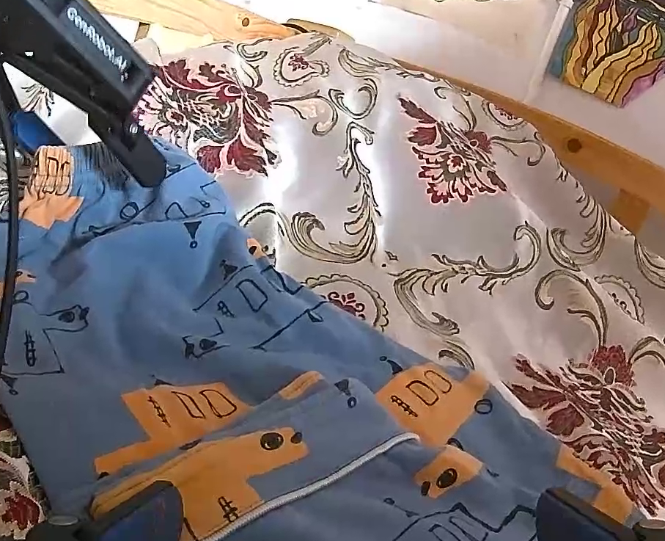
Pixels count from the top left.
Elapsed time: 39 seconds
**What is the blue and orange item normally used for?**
It is a piece of clothing, normally used for wearing.

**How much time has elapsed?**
39 seconds have elapsed.

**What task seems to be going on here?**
Handling or folding clothing

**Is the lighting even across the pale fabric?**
No, some parts of it are shiny and very bright while others are in shade.

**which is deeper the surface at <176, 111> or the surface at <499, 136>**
The surface at <499, 136>.

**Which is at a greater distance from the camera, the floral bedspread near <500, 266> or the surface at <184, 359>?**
The floral bedspread near <500, 266>.

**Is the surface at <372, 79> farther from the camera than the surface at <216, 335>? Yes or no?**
Yes.

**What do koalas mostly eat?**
Eucalyptus leaves

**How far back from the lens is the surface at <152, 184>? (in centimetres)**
25.5 cm.

